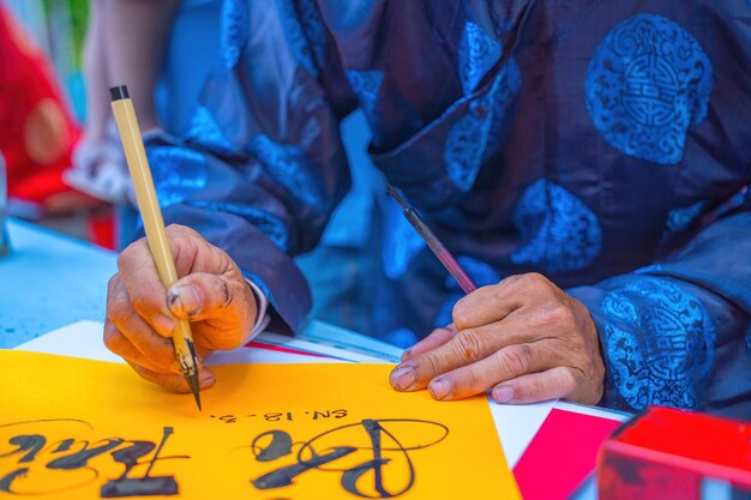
By my estimate, the calligraphy brush seen at <152, 224> is 872 mm from the camera.
By my estimate, the spot at <500, 356> is 894 mm from the camera.
By my estimate, the spot at <352, 59> is 1126 mm from the camera.
By my estimate, the spot at <408, 385> is 891 mm from the camera.
